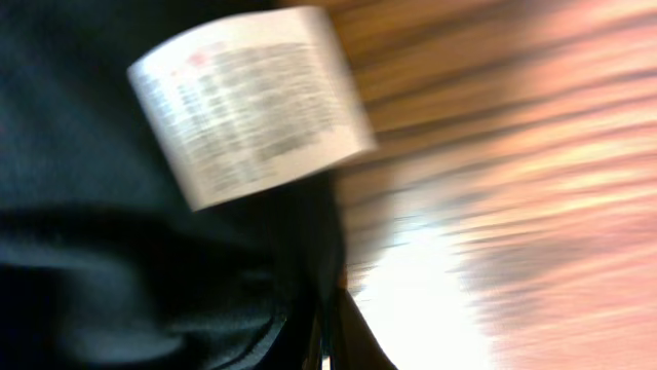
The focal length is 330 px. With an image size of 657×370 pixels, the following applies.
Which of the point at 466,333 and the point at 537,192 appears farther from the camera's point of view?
the point at 466,333

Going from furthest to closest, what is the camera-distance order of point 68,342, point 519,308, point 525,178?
point 68,342
point 519,308
point 525,178

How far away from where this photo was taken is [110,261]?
0.103 metres

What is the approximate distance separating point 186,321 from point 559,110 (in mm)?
114

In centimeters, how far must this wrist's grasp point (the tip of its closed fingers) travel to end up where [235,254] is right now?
3.0

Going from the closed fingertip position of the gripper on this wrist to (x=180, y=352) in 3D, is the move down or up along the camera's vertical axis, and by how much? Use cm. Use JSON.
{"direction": "down", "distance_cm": 2.5}

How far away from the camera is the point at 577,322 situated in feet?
0.306

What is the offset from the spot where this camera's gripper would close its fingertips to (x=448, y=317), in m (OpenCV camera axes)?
(0.035, 0.003, 0.000)

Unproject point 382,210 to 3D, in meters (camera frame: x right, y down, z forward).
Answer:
(0.013, 0.006, 0.078)

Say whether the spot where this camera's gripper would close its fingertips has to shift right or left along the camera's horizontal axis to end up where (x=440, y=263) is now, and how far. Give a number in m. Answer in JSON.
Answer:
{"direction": "right", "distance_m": 0.030}

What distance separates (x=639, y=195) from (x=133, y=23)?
4.64 inches

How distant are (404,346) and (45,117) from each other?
119mm

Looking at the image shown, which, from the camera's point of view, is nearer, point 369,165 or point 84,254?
point 369,165

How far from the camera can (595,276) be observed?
3.29 inches

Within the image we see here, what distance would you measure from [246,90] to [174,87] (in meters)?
0.017

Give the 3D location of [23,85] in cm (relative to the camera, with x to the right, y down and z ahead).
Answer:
(-7.5, -2.4, 8.2)

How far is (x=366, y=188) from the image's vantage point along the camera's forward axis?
0.076m

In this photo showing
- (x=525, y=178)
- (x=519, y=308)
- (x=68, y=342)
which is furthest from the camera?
(x=68, y=342)

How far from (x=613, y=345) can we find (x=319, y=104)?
0.111m

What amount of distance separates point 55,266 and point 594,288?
157 millimetres

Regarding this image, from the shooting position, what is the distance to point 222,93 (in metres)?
0.075

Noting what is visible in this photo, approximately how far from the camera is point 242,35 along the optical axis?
0.071 m

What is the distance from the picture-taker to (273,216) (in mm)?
90

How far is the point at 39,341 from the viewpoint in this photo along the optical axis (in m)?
0.119

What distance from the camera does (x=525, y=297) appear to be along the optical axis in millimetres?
91

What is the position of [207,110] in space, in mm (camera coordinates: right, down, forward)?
(-27, -17, 77)
